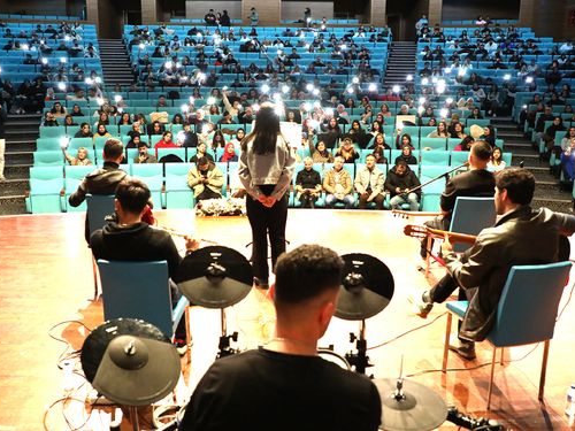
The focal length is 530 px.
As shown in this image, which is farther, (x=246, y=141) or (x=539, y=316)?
(x=246, y=141)

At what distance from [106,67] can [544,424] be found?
1528 cm

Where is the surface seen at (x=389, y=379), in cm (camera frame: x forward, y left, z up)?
(210, -39, -64)

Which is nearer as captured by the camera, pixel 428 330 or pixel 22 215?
pixel 428 330

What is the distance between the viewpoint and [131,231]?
2576 mm

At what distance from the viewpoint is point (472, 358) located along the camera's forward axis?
3.23 meters

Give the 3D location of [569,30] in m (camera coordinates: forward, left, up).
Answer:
(17.06, -8.73, 5.74)

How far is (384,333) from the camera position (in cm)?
352

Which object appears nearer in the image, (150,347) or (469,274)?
(150,347)

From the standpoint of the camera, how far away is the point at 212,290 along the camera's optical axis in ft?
7.67

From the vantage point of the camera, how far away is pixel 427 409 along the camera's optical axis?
1.94 metres

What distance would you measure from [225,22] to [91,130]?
10093mm

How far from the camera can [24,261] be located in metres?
4.79

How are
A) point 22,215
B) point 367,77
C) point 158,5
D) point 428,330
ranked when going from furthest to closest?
point 158,5, point 367,77, point 22,215, point 428,330

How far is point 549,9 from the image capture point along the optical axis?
696 inches

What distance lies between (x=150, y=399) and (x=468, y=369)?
211cm

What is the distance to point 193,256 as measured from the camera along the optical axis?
238 centimetres

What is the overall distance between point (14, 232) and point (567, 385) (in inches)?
211

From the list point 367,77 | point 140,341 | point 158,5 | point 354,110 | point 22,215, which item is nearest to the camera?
point 140,341

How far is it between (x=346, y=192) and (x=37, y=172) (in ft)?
13.5

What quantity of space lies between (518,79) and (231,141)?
29.1 ft

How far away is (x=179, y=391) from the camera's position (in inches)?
109

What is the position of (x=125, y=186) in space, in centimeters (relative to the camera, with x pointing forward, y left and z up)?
(262, 80, 14)
